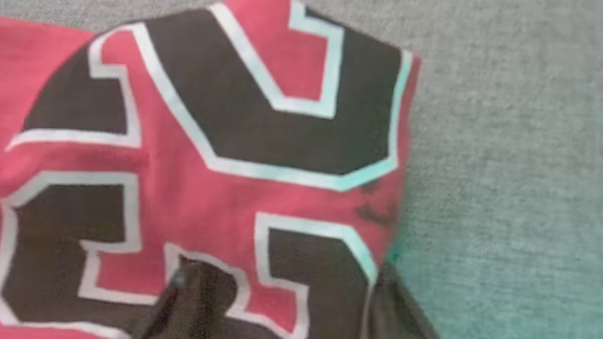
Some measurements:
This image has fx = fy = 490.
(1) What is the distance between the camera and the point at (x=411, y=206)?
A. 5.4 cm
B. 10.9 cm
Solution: B. 10.9 cm
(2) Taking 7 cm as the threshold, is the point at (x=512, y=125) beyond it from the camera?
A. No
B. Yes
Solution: B. Yes
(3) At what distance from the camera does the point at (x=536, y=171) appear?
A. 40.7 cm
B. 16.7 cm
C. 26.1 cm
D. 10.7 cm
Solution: D. 10.7 cm
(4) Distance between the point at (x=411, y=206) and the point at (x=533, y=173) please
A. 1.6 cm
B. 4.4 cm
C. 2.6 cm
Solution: C. 2.6 cm
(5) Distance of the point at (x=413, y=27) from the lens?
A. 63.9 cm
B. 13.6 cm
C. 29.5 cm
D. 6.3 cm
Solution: B. 13.6 cm
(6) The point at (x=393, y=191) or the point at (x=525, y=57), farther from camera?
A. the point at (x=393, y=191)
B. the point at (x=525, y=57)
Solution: B. the point at (x=525, y=57)
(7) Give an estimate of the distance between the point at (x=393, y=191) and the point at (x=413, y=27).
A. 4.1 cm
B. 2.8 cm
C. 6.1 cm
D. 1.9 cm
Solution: C. 6.1 cm
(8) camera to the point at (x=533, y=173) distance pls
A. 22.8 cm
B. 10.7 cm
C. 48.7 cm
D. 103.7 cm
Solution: B. 10.7 cm
